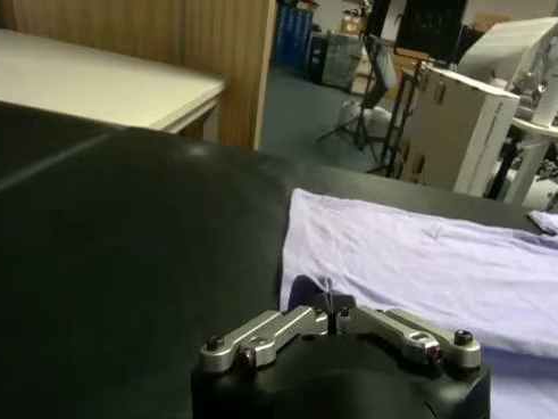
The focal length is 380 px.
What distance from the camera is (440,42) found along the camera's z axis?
1.918 meters

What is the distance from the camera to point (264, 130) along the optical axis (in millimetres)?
3449

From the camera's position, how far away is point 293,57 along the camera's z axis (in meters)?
6.619

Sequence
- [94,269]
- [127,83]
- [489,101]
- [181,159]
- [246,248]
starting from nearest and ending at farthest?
[94,269]
[246,248]
[181,159]
[127,83]
[489,101]

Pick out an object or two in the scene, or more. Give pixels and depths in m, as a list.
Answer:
- shirt (483, 279): 0.348 m

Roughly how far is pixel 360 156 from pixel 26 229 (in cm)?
311.9

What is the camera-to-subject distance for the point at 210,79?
105.0cm

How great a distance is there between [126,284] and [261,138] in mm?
3035

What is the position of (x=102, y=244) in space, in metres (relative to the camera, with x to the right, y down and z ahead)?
(-0.144, 0.029, 0.321)

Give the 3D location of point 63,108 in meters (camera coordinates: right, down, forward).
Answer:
(-0.342, -0.160, 0.625)

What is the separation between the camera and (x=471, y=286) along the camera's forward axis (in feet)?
1.101

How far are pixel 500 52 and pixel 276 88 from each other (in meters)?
3.496

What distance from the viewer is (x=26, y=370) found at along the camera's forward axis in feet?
0.699

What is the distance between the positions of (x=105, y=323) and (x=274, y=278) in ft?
0.413

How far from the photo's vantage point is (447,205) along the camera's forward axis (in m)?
0.494

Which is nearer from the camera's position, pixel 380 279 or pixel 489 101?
pixel 380 279

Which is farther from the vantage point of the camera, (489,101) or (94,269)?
(489,101)

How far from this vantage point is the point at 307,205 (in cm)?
42.6
